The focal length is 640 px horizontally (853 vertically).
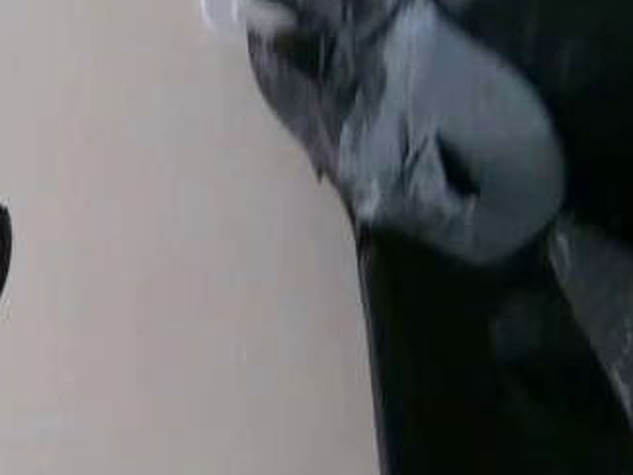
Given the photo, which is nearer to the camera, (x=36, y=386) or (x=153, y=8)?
(x=153, y=8)

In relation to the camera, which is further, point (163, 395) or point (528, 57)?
point (163, 395)

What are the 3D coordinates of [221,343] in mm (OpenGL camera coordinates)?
(-50, -41, -321)

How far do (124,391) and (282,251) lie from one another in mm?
134

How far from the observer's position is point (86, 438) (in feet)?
1.265

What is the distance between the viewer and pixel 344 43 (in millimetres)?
197

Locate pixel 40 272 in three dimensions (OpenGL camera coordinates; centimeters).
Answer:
(-16.2, -1.6, -34.8)

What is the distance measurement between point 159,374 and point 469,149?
21.4 centimetres

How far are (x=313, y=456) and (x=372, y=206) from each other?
15.4 cm

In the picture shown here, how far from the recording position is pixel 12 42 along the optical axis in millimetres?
299

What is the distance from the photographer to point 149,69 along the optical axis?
279 mm

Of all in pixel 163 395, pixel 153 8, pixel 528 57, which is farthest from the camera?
pixel 163 395

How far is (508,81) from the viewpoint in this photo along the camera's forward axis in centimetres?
19.0

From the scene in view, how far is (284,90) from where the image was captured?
8.35 inches

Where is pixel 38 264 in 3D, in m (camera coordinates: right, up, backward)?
(-0.162, -0.012, -0.346)

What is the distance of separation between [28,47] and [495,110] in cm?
22.6

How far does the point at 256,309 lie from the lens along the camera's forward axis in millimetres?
306

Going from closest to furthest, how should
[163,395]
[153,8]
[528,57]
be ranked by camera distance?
[528,57] → [153,8] → [163,395]

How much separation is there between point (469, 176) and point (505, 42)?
3.0cm

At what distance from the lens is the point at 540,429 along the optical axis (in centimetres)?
21.2

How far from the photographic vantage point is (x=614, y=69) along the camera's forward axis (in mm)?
186

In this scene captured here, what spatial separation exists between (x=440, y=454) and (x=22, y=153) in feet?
0.790

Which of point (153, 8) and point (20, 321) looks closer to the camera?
point (153, 8)
